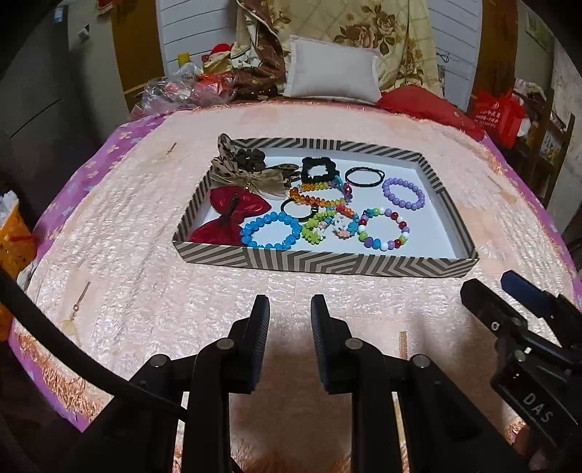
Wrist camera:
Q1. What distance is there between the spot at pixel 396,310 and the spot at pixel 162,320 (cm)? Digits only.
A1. 22.8

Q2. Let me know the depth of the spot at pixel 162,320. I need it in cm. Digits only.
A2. 18.5

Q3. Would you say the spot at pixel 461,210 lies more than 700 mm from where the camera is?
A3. No

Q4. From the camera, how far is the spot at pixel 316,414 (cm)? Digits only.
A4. 13.6

